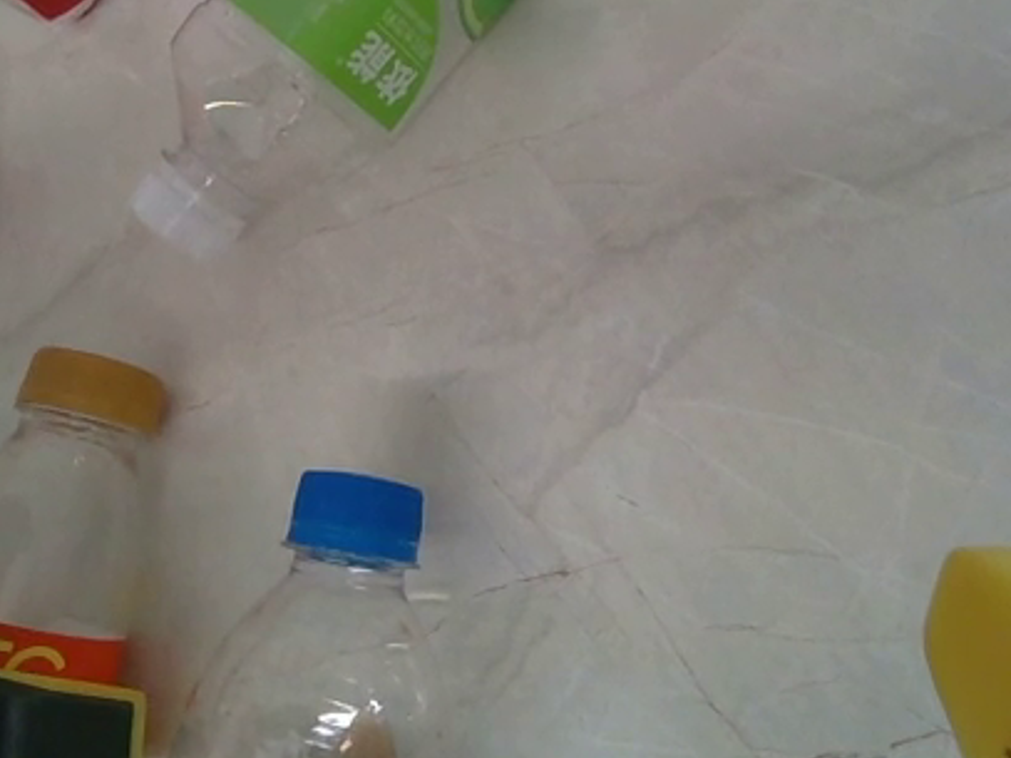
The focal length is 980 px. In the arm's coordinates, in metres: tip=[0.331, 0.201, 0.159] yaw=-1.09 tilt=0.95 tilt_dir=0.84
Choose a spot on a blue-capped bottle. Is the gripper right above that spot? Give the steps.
Blue-capped bottle: at (311, 724)
Spot straight below the gripper: (735, 634)
Gap right in the image ≈ -0.086 m
Gap up in the image ≈ -0.017 m
Image right, in the arm's axes = (cos(yaw), sin(yaw)) = (cos(-1.09), sin(-1.09)) = (0.462, -0.887)
Image up, in the arm's axes = (-sin(yaw), cos(yaw)) = (0.887, 0.462)
Move = gap right × image right + gap up × image up = -0.086 × (0.462, -0.887) + (-0.017) × (0.887, 0.462) = (-0.055, 0.068) m
New position = tip + move = (0.331, 0.201) + (-0.055, 0.068) = (0.276, 0.269) m
Distance to move = √((-0.055)² + 0.068²) = 0.087 m
Lined up (within 0.02 m)? 0.087 ≥ 0.02, so no
